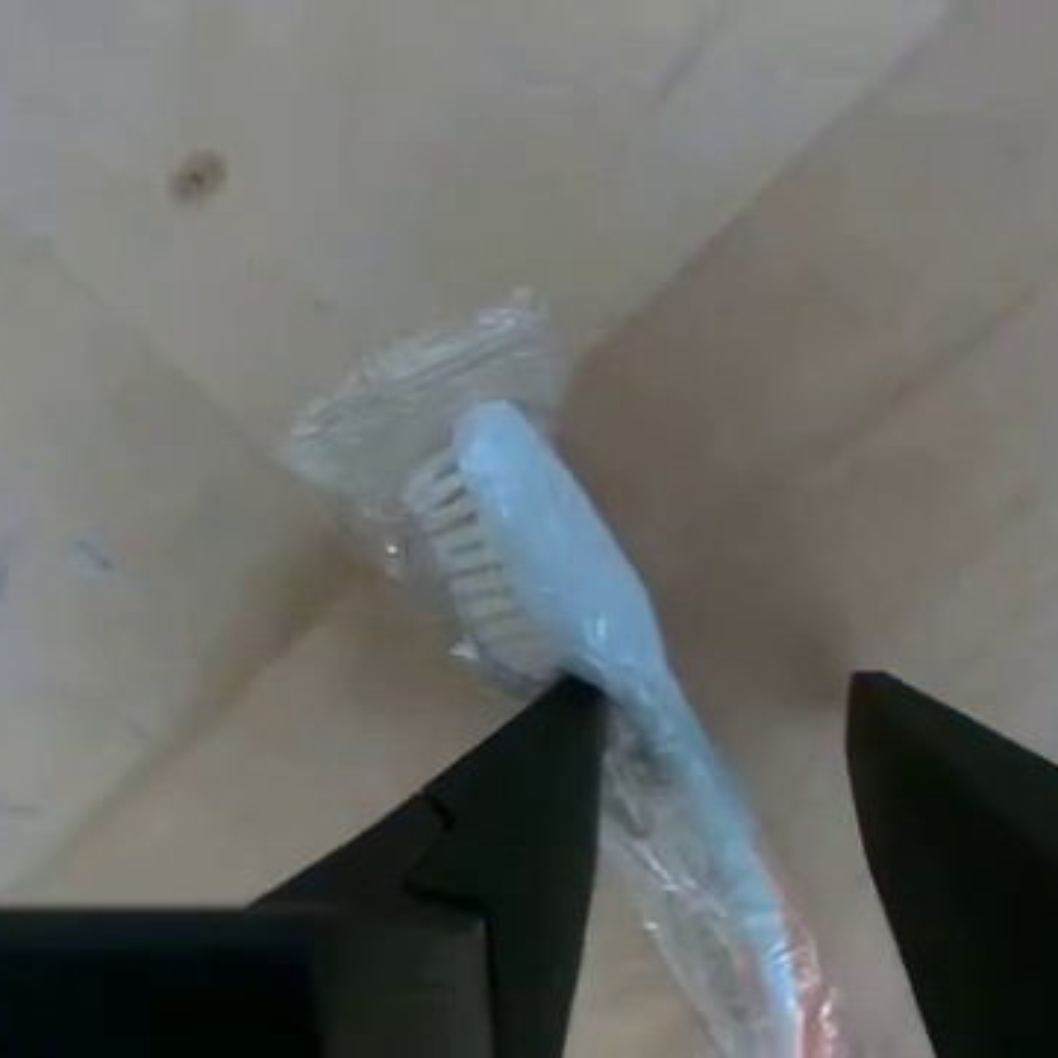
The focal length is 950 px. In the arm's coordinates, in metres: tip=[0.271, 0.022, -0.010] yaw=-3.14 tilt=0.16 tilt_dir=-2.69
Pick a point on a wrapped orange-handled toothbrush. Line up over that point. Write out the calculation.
Wrapped orange-handled toothbrush: at (559, 574)
Going straight down, the gripper lands at: (715, 704)
Error right in the picture ≈ -0.018 m
Error up in the picture ≈ 0.018 m
Picture right, in the arm's axes = (cos(yaw), sin(yaw)) = (cos(-3.14), sin(-3.14)) = (-1.000, -0.002)
Picture up, in the arm's axes = (-sin(yaw), cos(yaw)) = (0.002, -1.000)
Move = error right × picture right + error up × picture up = -0.018 × (-1.000, -0.002) + 0.018 × (0.002, -1.000) = (0.018, -0.018) m
Target = tip + move = (0.271, 0.022) + (0.018, -0.018) = (0.289, 0.004) m
Distance to move = √(0.018² + (-0.018)²) = 0.025 m
Lined up already (within 0.02 m)? 0.025 ≥ 0.02, so no
